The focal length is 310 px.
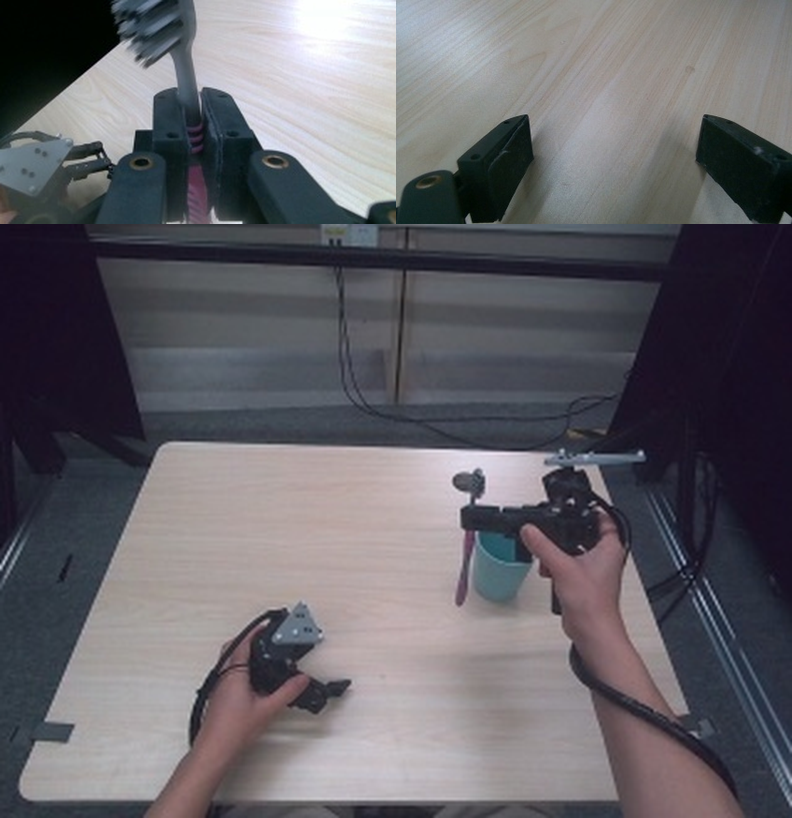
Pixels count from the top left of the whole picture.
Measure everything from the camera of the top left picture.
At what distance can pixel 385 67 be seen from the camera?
14.11 inches

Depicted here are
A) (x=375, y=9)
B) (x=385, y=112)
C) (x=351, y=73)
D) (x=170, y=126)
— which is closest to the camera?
(x=170, y=126)

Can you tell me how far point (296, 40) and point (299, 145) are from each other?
0.566ft

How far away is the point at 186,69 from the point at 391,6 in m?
0.428

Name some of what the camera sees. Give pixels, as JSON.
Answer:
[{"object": "toothbrush", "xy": [189, 139]}]

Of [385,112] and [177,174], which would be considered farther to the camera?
[385,112]

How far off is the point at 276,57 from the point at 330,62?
0.222 feet

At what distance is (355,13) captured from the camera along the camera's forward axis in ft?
1.409

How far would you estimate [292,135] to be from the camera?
0.343 m

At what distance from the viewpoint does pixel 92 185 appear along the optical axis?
397 mm

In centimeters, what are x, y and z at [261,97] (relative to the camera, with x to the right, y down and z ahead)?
(7.7, -1.8, 39.2)

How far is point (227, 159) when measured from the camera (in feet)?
0.265

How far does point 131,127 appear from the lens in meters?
0.441

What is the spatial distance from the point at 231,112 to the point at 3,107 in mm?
1337

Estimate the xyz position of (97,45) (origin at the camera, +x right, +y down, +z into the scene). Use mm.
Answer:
(-430, -284, 1263)

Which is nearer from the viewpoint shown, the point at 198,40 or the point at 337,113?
the point at 337,113

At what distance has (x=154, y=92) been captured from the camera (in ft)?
1.559

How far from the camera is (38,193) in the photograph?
0.865 feet
